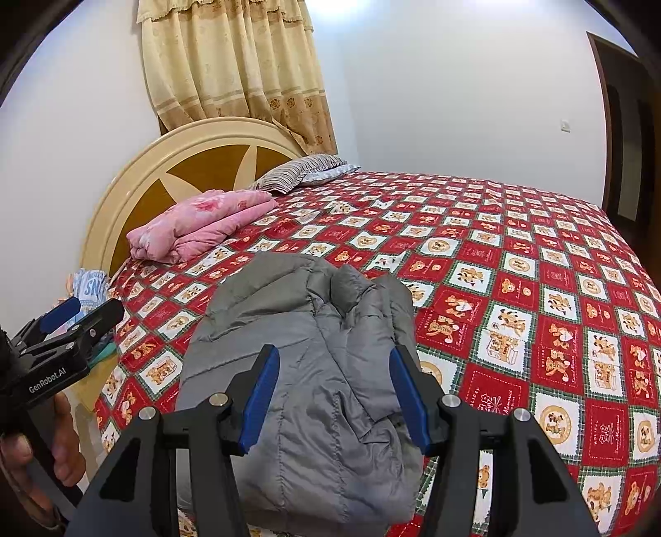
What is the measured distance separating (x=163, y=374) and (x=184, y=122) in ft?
4.318

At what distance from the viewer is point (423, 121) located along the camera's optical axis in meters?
1.798

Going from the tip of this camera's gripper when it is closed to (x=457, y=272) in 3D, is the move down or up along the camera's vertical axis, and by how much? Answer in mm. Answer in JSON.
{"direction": "up", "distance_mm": 60}

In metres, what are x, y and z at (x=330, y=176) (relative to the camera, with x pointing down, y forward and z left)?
(-0.620, 1.370, 0.017)

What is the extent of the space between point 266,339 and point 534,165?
7.569 ft

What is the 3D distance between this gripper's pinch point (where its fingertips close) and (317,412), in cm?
6.0

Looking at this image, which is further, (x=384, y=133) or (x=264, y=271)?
(x=384, y=133)

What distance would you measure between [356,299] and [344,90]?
2.555 meters

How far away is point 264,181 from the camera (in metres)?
1.292

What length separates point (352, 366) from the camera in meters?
0.187

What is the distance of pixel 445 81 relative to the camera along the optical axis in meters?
1.463

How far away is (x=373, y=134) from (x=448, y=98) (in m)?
0.834

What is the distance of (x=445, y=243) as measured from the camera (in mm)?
543

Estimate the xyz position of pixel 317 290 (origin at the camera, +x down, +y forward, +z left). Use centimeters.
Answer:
(0.7, 28.8, 1.8)

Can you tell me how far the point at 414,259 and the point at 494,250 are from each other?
7.57 inches

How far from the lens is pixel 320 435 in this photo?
0.147 m

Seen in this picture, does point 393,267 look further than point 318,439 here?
Yes

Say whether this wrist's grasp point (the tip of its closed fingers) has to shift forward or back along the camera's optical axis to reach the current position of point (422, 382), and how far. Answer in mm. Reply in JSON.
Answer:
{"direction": "back", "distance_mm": 47}

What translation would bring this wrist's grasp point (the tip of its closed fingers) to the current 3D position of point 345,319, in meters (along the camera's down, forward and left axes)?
(-0.001, 0.127, -0.011)

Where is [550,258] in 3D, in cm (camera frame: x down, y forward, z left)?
(-5.9, 42.5, -50.0)

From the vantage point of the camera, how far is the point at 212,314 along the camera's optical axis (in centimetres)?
31.1

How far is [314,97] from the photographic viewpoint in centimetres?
158.3

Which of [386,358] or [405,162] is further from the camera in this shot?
[405,162]

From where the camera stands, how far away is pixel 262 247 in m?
0.718

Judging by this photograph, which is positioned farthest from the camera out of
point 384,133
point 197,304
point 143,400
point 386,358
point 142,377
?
point 384,133

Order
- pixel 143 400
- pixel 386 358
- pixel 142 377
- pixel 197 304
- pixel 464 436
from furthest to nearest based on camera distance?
pixel 197 304 > pixel 142 377 > pixel 143 400 > pixel 386 358 > pixel 464 436

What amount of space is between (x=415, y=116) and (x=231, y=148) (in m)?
1.602
